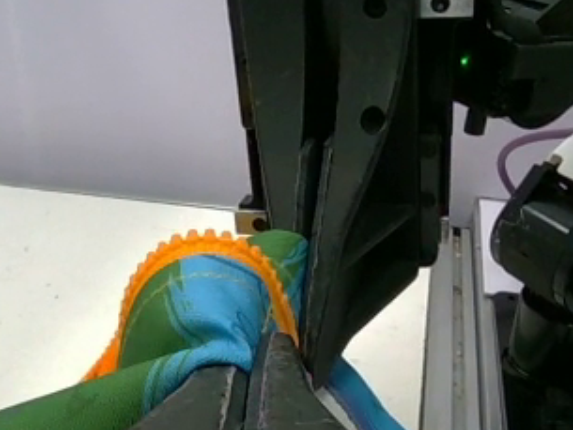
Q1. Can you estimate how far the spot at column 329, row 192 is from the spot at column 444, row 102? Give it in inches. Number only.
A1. 2.5

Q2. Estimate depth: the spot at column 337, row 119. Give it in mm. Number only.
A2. 225

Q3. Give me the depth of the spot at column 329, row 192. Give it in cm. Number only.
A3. 21.9

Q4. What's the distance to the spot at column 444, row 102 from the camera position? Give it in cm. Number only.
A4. 25.6

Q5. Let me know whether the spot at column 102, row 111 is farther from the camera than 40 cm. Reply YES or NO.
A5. YES

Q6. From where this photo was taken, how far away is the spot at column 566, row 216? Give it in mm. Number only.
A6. 445

